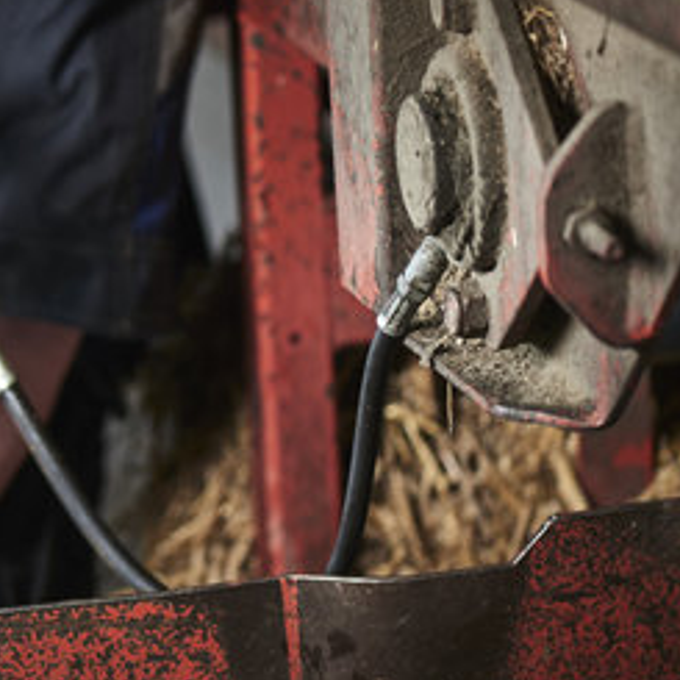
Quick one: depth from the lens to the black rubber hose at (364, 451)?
Around 1.24 metres
